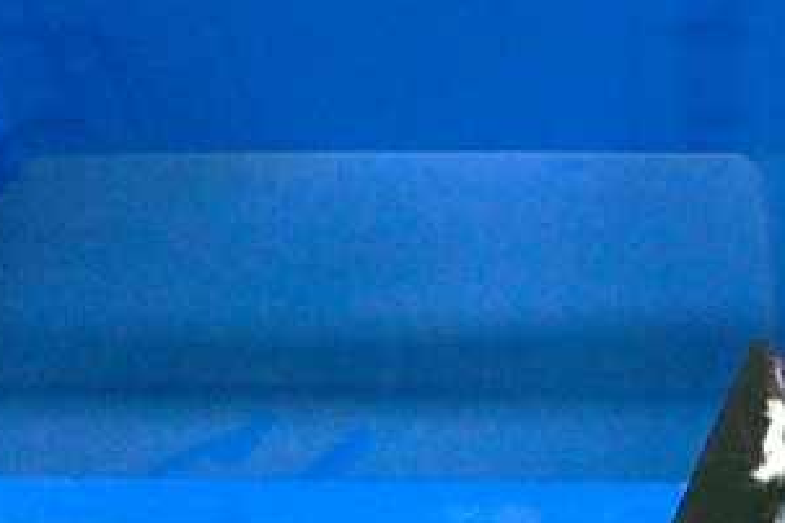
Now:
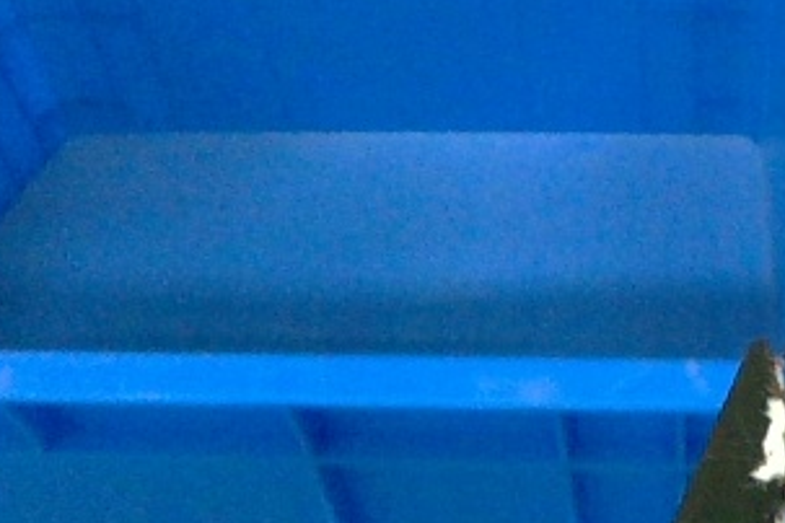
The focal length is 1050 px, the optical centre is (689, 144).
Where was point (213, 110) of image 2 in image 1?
[182, 129]
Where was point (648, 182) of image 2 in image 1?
[642, 205]
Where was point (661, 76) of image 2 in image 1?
[655, 93]
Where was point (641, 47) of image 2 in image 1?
[632, 63]
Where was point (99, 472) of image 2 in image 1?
out of view
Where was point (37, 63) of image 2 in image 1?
out of view
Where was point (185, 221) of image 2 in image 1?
[152, 251]
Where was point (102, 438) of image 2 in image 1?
out of view
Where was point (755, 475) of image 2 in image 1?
on the gripper
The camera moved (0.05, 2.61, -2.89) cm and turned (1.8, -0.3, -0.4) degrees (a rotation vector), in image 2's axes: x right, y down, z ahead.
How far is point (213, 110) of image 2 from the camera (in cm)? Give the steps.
Same point in image 1: (182, 129)
Lens distortion: small
With the camera's turn undone = (182, 129) rotated by (-1.8, 0.3, 0.4) degrees = (189, 158)
Disparity in y = 158 - 110 = 48 px
Pixels from centre = 158 - 144 = 14 px
Depth = (focal length × move down - pixels from centre × move ahead) / disparity = (1050 × 2.61 - 14 × (-2.89)) / 48 = (2740.5 - (-40.46)) / 48 = 2780.96 / 48 = 57.9 cm
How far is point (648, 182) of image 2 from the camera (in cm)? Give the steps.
Same point in image 1: (642, 205)
Lens distortion: small
With the camera's turn undone = (642, 205) rotated by (-1.8, 0.3, 0.4) degrees = (647, 238)
Disparity in y = 238 - 182 = 56 px
Pixels from centre = 238 - 144 = 94 px
Depth = (focal length × move down - pixels from centre × move ahead) / disparity = (1050 × 2.61 - 94 × (-2.89)) / 56 = (2740.5 - (-271.66)) / 56 = 3012.16 / 56 = 53.8 cm
